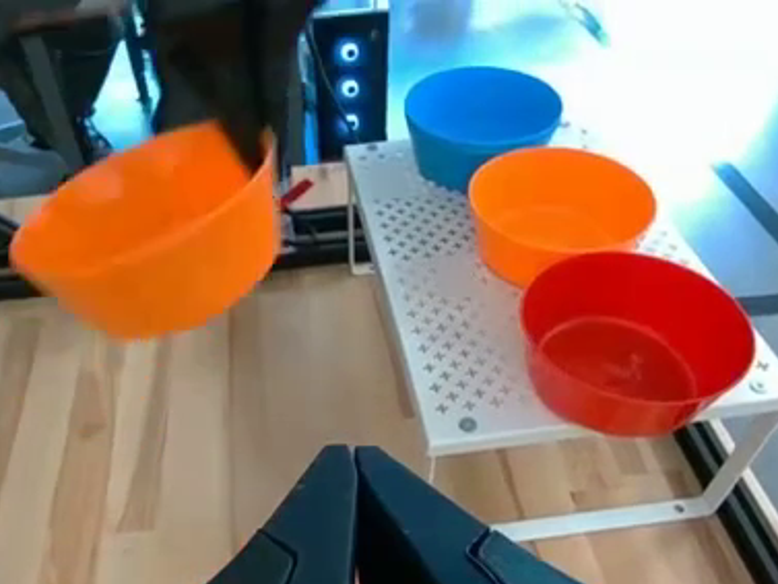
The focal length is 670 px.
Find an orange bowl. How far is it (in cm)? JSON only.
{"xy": [566, 207], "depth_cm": 47.9}
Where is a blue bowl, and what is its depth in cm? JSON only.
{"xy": [483, 114], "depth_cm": 56.0}
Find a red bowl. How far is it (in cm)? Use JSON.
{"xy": [636, 339], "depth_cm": 40.8}
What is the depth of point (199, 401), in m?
0.585
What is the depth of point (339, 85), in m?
2.176
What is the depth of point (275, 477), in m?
0.527
